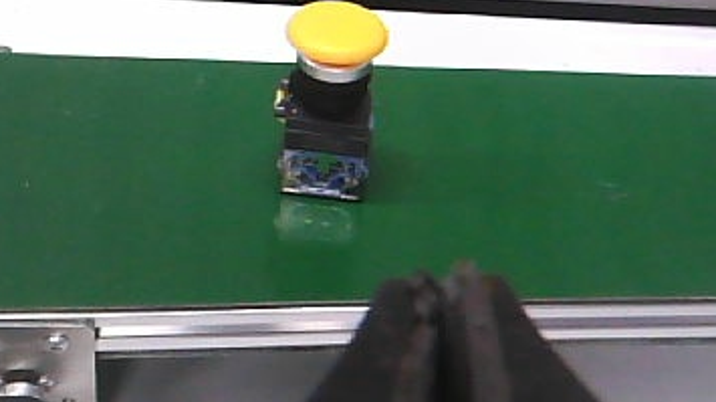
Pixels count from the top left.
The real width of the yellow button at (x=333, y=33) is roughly 1.4in.
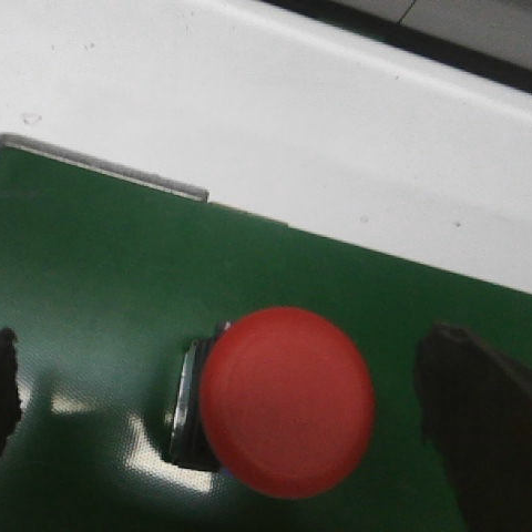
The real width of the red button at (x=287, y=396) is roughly 1.5in.
